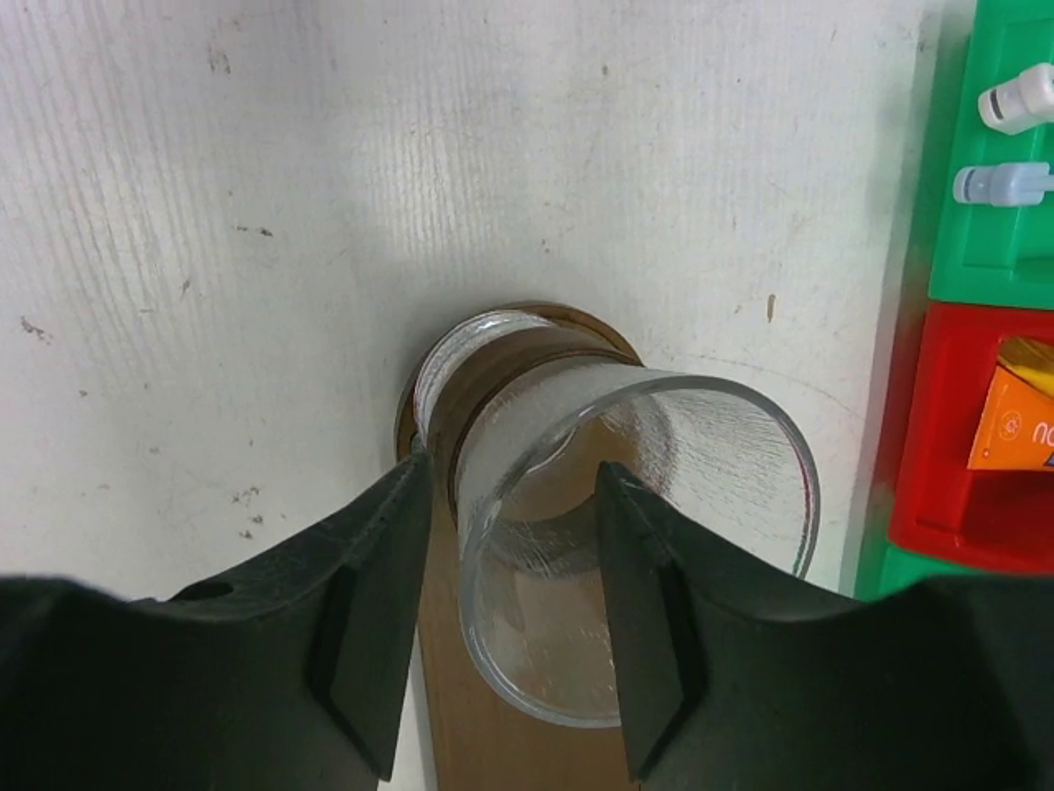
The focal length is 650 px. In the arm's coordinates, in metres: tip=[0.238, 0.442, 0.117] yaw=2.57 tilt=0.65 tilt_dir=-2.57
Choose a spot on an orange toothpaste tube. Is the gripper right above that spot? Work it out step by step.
Orange toothpaste tube: at (1015, 432)
Where the gripper would land: (428, 364)
Offset right in the picture ~ 0.256 m
Offset up in the picture ~ -0.037 m
Picture right, in the arm's axes = (cos(yaw), sin(yaw)) = (cos(2.57), sin(2.57)) = (-0.841, 0.541)
Picture up, in the arm's axes = (-sin(yaw), cos(yaw)) = (-0.541, -0.841)
Move = offset right * picture right + offset up * picture up = 0.256 * (-0.841, 0.541) + (-0.037) * (-0.541, -0.841) = (-0.195, 0.170) m
Target = tip + move = (0.238, 0.442) + (-0.195, 0.170) = (0.043, 0.612) m
Distance to move = sqrt((-0.195)**2 + 0.170**2) = 0.259 m
Lined up (within 0.02 m)? 0.259 >= 0.02, so no
